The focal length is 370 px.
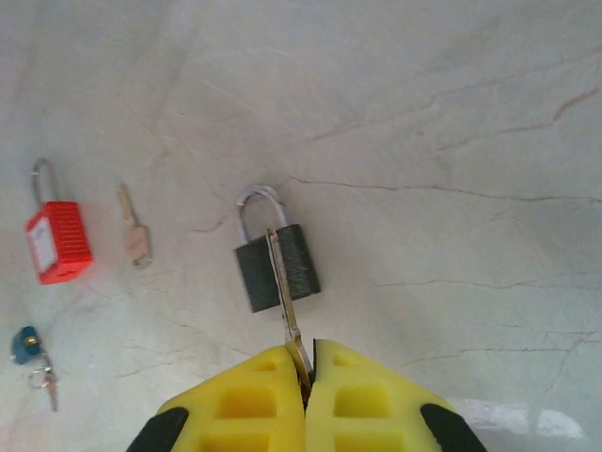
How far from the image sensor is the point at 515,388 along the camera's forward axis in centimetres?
11.0

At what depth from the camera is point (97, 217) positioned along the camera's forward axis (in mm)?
240

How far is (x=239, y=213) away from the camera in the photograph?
0.552ft

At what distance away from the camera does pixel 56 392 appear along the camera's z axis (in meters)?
0.286

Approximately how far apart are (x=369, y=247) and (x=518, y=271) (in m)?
0.048

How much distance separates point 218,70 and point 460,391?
6.48 inches

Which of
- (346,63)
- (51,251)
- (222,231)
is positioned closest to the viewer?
(346,63)

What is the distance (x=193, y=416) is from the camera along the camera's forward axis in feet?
0.197

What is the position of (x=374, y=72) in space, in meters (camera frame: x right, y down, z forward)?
(0.028, -0.055, 0.130)

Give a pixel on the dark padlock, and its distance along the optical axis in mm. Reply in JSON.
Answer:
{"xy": [256, 273], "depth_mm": 152}

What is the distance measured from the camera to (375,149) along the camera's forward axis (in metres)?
0.131

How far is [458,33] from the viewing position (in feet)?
0.376

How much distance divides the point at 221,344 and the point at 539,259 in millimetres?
138

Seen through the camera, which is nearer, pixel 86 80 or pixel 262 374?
pixel 262 374

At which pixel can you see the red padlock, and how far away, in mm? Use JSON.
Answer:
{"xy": [58, 247], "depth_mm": 231}

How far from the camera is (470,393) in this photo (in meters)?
0.117

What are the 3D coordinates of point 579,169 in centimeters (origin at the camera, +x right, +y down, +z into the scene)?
(7.7, -1.6, 9.9)

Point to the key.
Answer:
[285, 301]

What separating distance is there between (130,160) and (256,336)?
0.422 feet

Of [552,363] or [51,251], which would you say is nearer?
[552,363]
